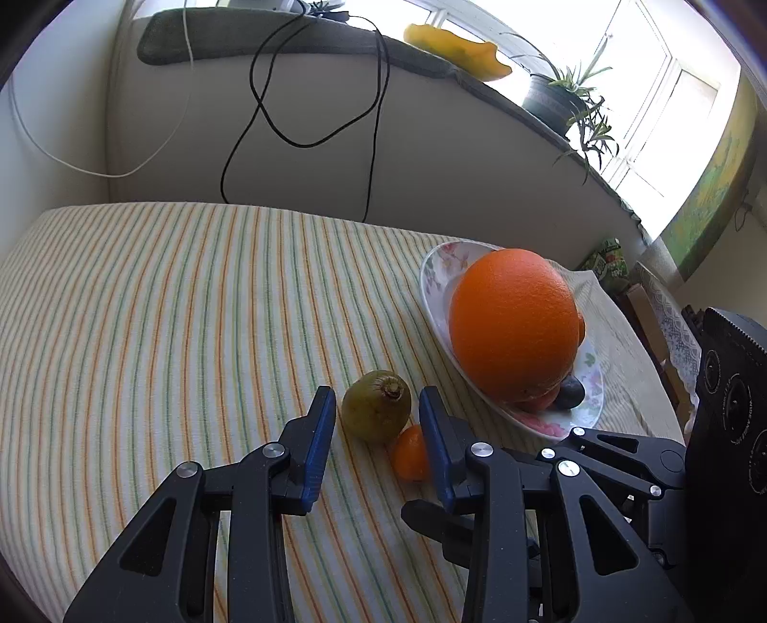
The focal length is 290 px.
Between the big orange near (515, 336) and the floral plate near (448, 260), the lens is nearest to the big orange.
